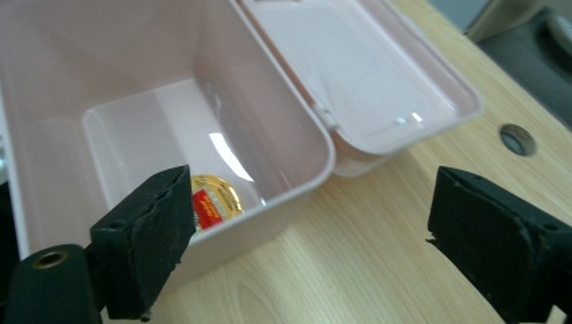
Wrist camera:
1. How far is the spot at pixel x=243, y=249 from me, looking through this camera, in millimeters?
I'd estimate 238 millimeters.
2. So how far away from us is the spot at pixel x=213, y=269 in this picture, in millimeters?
Close to 252 millimeters.
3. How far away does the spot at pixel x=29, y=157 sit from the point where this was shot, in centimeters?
Estimated at 16 centimeters.
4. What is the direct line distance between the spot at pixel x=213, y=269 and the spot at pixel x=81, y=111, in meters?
Somewhere around 0.21 meters.
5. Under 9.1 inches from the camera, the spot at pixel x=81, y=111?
no
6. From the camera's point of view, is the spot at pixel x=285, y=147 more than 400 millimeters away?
no
